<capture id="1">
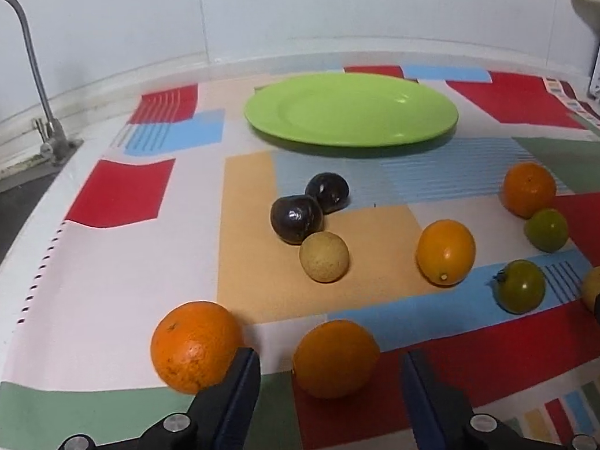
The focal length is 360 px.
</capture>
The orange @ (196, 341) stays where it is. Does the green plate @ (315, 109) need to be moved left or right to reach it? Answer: left
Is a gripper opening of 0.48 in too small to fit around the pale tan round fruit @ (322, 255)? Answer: yes
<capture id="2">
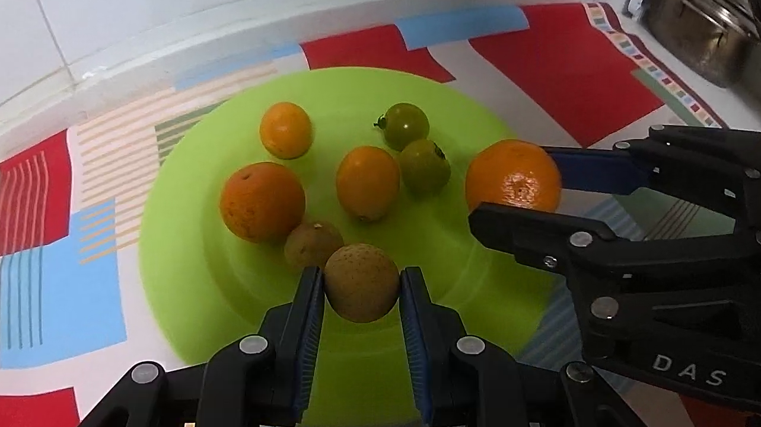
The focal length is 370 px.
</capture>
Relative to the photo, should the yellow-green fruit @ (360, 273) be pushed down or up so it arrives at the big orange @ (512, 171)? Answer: up
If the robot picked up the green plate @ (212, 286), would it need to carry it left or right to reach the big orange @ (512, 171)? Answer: right
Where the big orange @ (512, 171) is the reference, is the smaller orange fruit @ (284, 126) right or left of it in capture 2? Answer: left
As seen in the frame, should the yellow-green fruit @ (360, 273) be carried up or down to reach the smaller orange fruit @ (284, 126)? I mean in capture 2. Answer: up
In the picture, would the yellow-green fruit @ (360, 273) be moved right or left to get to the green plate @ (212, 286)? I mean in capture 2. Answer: left
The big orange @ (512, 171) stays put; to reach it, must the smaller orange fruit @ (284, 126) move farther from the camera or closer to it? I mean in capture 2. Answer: closer
